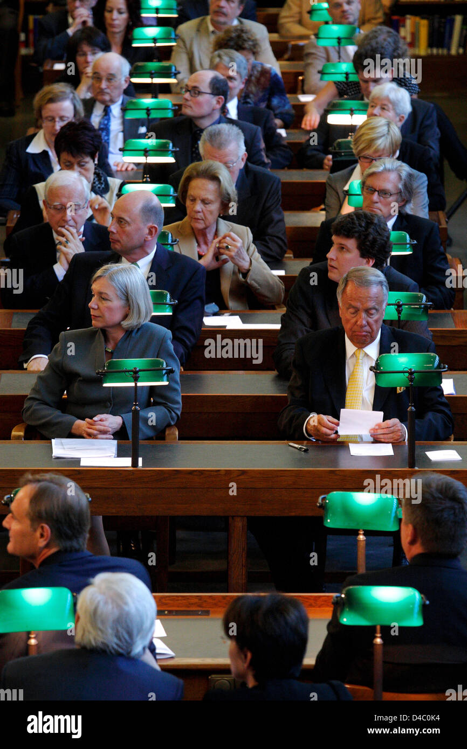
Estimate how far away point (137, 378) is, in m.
6.691
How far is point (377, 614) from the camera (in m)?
4.543
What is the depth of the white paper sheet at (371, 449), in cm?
727.7
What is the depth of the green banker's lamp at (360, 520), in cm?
545.7
